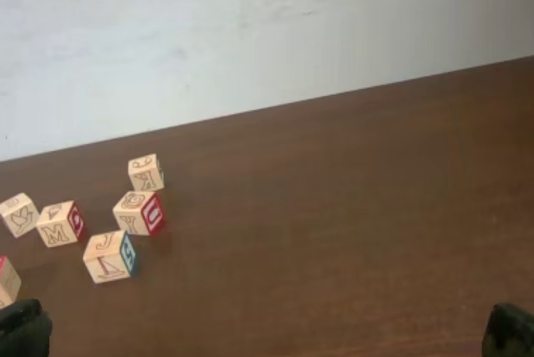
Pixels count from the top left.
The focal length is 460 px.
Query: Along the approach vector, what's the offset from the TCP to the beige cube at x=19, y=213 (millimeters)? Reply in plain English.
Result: The forward offset of the beige cube at x=19, y=213 from the gripper's fingertips along the approach axis is 319 mm.
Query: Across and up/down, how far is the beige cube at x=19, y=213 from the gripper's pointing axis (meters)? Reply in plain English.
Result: Aligning the claw with the beige cube at x=19, y=213 in the tool frame takes 0.249 m to the left and 0.171 m down.
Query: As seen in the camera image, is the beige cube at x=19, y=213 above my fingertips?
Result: Yes.
